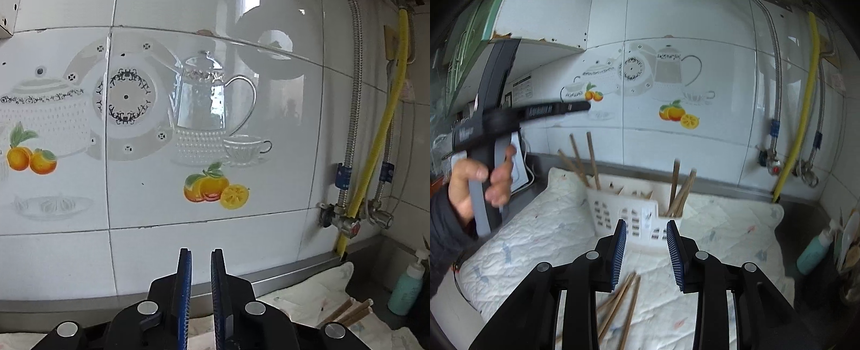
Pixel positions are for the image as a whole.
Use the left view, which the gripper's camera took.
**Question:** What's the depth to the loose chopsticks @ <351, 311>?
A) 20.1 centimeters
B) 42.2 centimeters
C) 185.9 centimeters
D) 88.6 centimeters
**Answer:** A

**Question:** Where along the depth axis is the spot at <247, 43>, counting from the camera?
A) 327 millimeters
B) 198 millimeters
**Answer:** A

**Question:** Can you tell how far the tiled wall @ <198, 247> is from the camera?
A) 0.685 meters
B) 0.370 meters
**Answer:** B

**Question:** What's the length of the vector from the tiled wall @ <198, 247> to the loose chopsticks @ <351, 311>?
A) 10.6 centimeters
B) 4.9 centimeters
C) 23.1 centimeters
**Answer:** C

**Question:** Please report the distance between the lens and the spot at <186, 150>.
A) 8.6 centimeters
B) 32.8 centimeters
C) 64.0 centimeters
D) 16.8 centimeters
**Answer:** B

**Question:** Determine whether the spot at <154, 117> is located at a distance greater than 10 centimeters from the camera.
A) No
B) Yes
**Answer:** B

